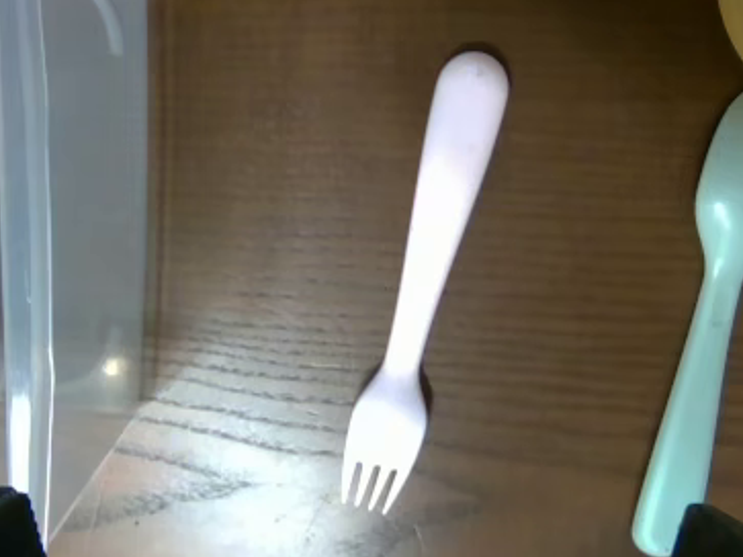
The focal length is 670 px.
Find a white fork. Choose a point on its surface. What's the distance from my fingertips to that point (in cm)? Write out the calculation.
Where the fingertips would meet: at (344, 552), depth ≈ 9.5 cm
White fork: at (389, 416), depth ≈ 22.3 cm
Forward = object depth − fingertip depth = 22.3 − 9.5 = 12.8 cm
Right of the fingertips ≈ 1.5 cm
Down from the fingertips ≈ 0.1 cm
Straight-line distance = √(forward² + right² + down²) = √(12.8² + 1.5² + 0.1²) = 12.9 cm
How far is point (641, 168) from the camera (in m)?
0.207
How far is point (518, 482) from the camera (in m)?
0.236
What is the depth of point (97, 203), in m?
0.220
